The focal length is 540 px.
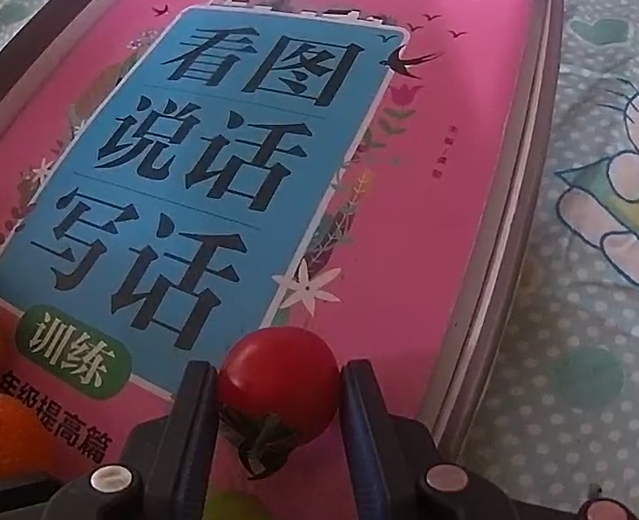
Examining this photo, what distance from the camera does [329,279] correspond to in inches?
6.11

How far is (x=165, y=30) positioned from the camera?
232 millimetres

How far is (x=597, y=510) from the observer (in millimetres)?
69

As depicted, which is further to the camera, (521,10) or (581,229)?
(521,10)

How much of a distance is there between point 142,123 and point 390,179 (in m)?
0.101

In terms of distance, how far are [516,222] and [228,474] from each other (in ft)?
0.320

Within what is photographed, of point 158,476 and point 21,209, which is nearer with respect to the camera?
point 158,476

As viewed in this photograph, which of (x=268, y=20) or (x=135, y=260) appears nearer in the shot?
(x=135, y=260)

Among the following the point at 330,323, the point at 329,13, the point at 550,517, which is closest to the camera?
the point at 550,517

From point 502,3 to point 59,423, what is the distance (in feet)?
0.762

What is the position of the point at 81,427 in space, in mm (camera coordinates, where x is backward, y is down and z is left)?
(-142, 50, 70)

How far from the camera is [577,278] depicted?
0.150m

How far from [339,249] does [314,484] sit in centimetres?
6.8

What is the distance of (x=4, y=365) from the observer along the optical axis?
0.147 metres

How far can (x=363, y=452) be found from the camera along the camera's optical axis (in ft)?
0.300

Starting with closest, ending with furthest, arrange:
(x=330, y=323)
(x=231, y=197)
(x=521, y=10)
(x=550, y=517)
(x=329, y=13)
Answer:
(x=550, y=517) → (x=330, y=323) → (x=231, y=197) → (x=521, y=10) → (x=329, y=13)

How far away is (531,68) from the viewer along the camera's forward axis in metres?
0.184

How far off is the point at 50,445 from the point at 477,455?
0.370 feet

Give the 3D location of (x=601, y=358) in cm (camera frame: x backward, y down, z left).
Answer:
(-13.7, 2.9, -8.2)

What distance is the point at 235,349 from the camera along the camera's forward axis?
0.392 ft

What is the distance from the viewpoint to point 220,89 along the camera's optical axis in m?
0.203

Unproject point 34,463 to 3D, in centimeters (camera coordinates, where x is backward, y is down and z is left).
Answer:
(-11.5, 5.3, 7.1)

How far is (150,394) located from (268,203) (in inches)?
2.76
